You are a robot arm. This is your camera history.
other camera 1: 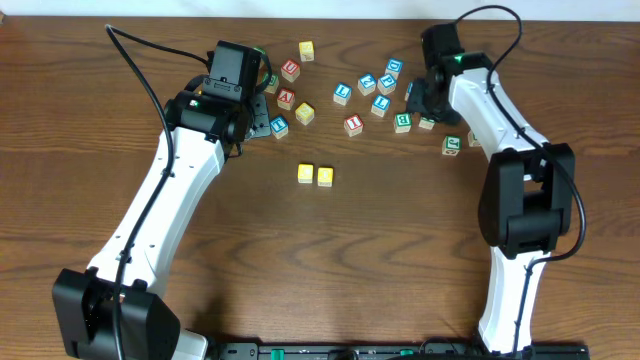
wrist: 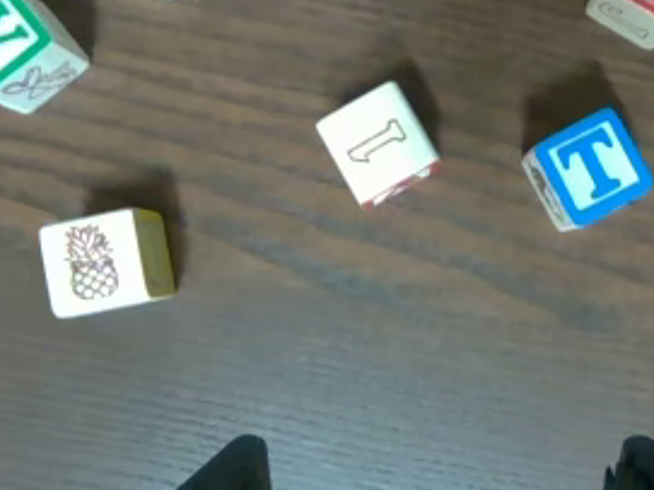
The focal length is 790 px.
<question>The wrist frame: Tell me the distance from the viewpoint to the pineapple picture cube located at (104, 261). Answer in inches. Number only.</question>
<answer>10</answer>
